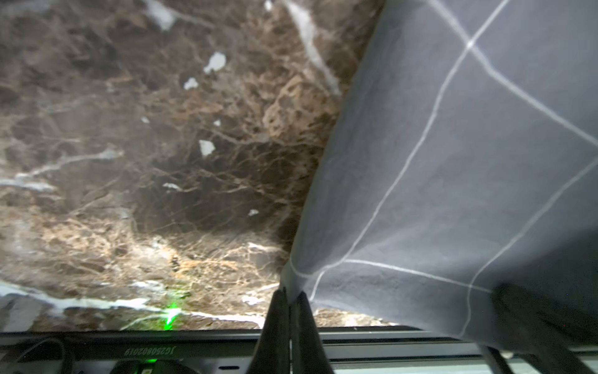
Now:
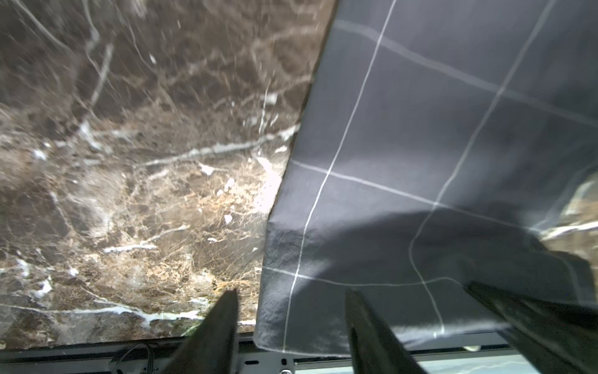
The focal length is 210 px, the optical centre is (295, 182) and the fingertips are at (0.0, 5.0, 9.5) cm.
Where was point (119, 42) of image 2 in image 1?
out of view
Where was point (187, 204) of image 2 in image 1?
[113, 102]
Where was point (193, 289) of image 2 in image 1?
[137, 268]
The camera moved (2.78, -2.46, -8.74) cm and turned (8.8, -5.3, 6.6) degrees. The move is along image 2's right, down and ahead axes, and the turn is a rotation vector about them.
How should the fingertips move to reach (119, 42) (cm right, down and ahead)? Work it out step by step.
Match in image 1: out of view, so can't triangulate
Depth ≈ 13.5 cm
Right of the camera ≈ -11.4 cm
Down from the camera ≈ -8.5 cm
From the fingertips = (right, down, depth) - fingertips = (-11.4, -8.5, 13.5) - (0.0, 5.0, 9.5) = (-11.4, -13.5, 4.0) cm
If I closed now, would that point be between the fingertips? no
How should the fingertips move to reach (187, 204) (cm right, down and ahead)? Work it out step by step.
Match in image 1: (113, 102)
Lens distortion: small, but non-square pixels can throw off triangulation
Depth ≈ 17.4 cm
Right of the camera = (x - centre x) * depth / focal length = (187 - 295) * 17.4 / 210 = -8.9 cm
Down from the camera = (y - centre y) * depth / focal length = (204 - 182) * 17.4 / 210 = 1.8 cm
From the fingertips = (right, down, depth) - fingertips = (-8.9, 1.8, 17.4) - (0.0, 5.0, 9.5) = (-8.9, -3.2, 7.9) cm
If I closed now, would that point be between the fingertips? no
